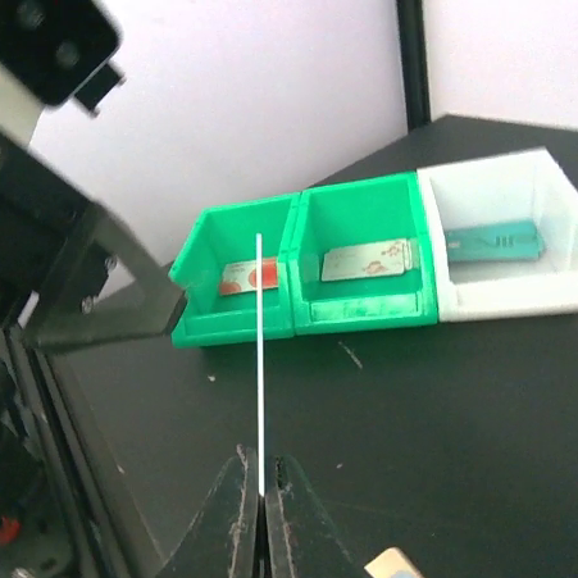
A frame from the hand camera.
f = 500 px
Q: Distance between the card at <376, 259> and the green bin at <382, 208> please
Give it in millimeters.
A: 55 millimetres
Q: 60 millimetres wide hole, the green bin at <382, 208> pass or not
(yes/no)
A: No
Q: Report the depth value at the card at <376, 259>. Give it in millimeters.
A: 535 millimetres
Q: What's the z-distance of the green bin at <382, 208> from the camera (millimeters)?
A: 535 millimetres
